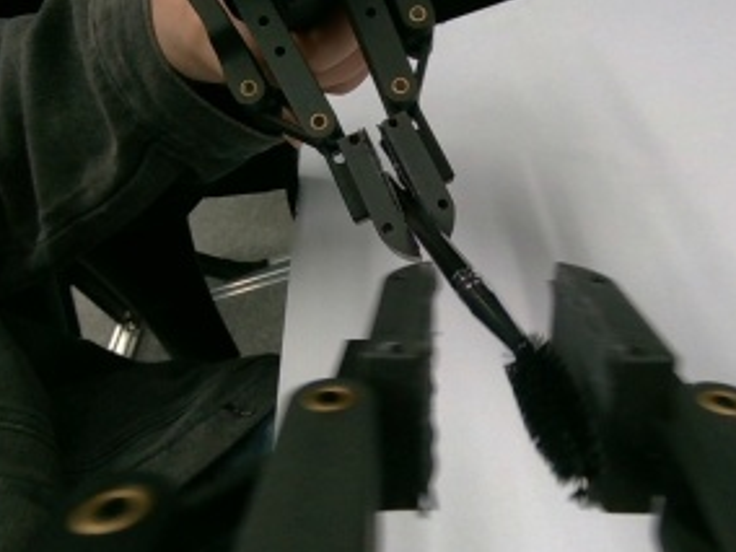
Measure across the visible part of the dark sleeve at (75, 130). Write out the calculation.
True size ≈ 12.4 cm
Edges: (15, 19), (125, 221)
Size in pixels = √((125 − 15)² + (221 − 19)²) = 230 px
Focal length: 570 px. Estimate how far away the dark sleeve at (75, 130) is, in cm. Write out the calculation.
Depth = focal length × true size ÷ size in pixels = 570 × 12.4 ÷ 230 = 30.7 cm
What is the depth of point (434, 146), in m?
0.176
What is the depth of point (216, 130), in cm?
26.7
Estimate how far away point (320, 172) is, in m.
0.391
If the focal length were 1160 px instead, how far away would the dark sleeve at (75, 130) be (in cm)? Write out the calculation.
Depth = focal length × true size ÷ size in pixels = 1160 × 12.4 ÷ 230 = 62.5 cm
